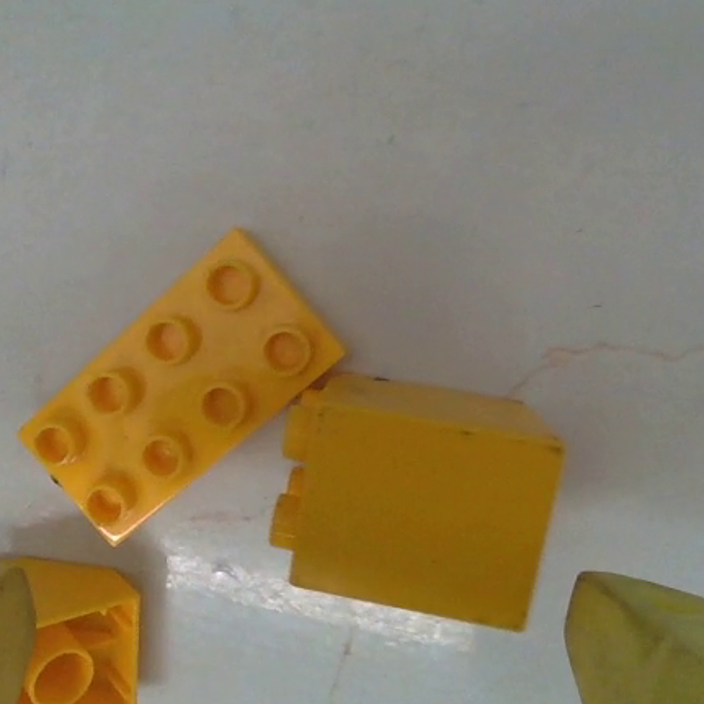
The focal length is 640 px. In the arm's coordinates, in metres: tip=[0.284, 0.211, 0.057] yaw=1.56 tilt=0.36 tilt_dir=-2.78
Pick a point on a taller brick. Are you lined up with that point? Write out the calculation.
Taller brick: at (418, 503)
Going straight down, the gripper lands at: (310, 569)
Offset right in the image ≈ 0.017 m
Offset up in the image ≈ 0.012 m
Image right, in the arm's axes = (cos(yaw), sin(yaw)) = (cos(1.56), sin(1.56)) = (0.011, 1.000)
Image up, in the arm's axes = (-sin(yaw), cos(yaw)) = (-1.000, 0.011)
Move = offset right * image right + offset up * image up = 0.017 * (0.011, 1.000) + 0.012 * (-1.000, 0.011) = (-0.012, 0.017) m
Goal = tip + move = (0.284, 0.211) + (-0.012, 0.017) = (0.272, 0.228) m
Distance to move = sqrt((-0.012)^2 + 0.017^2) = 0.021 m
Lined up (within 0.02 m)? 0.021 >= 0.02, so no
